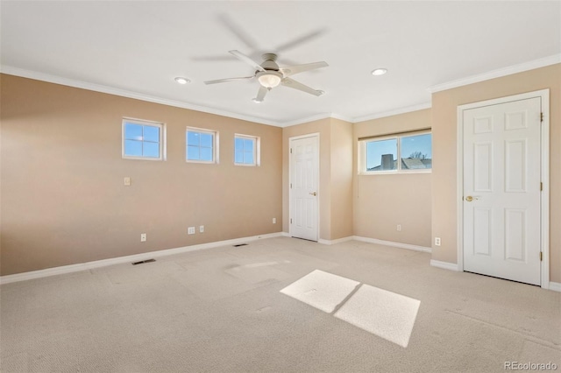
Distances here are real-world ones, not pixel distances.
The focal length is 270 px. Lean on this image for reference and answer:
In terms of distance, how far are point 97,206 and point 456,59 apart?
16.4 feet

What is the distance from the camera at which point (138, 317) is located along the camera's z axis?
7.98 feet

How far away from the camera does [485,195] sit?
137 inches

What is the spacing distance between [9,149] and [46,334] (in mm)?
2445

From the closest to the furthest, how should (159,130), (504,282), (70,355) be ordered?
(70,355), (504,282), (159,130)

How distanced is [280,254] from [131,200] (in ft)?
8.27

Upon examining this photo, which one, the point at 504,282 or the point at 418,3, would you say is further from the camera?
the point at 504,282

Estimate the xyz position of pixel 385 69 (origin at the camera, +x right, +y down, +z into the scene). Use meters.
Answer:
(1.29, -1.44, 3.35)

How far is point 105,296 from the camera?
288cm

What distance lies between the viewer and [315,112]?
17.7ft

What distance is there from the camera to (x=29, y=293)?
116 inches

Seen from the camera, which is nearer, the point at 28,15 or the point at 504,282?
the point at 28,15

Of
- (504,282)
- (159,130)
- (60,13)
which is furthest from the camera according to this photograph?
(159,130)

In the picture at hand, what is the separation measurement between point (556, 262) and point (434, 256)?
4.09 ft

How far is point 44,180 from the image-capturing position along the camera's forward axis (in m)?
3.52

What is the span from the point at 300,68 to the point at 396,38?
97 cm

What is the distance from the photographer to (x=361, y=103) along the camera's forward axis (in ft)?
15.7

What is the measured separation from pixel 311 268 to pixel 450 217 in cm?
205

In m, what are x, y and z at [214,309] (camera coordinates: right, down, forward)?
(-0.63, 1.17, 2.58)

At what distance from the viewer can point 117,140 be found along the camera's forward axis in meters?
4.09

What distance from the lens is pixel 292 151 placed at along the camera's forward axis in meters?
6.21

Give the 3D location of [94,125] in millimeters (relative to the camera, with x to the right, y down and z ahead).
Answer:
(-2661, -870, 3889)

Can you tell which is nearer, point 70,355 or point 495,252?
point 70,355
